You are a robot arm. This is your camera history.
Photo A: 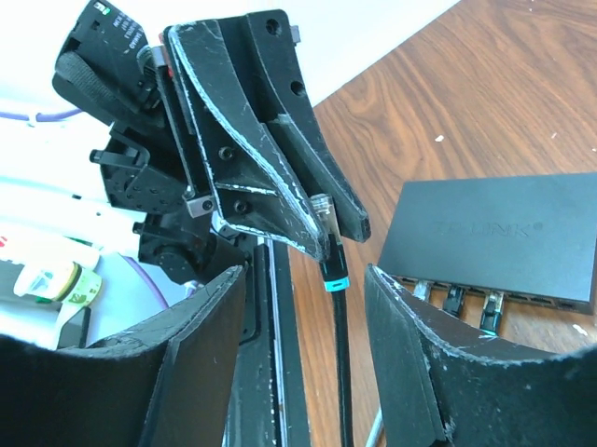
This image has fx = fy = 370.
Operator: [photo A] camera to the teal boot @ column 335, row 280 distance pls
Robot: 16.1 centimetres
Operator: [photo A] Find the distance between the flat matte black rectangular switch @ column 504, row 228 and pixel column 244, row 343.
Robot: 29.4 centimetres
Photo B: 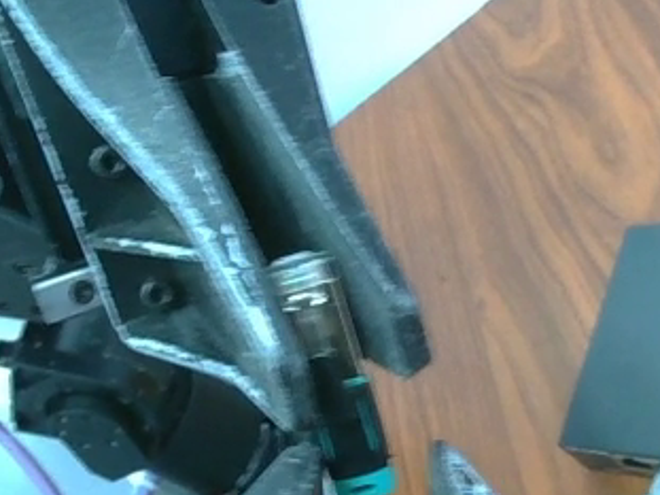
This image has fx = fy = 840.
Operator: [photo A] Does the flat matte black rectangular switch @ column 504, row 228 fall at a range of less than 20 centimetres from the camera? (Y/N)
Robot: N
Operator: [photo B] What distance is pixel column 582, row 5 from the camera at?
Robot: 50.0 centimetres
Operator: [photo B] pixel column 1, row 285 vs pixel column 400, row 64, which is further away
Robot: pixel column 400, row 64
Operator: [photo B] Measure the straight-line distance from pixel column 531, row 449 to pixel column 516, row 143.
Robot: 19.2 centimetres
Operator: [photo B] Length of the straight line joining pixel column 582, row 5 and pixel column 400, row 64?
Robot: 17.0 centimetres
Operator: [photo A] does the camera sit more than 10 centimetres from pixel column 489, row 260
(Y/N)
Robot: Y
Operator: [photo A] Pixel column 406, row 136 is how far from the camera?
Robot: 43.4 centimetres
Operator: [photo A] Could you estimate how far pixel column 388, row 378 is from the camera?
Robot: 10.0 centimetres
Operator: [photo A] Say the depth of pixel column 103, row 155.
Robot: 28.1 centimetres
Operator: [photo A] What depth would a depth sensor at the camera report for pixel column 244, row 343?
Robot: 42.0 centimetres
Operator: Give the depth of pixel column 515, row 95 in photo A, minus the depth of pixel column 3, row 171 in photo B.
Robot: 8.4 centimetres
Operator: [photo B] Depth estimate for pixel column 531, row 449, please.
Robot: 34.4 centimetres
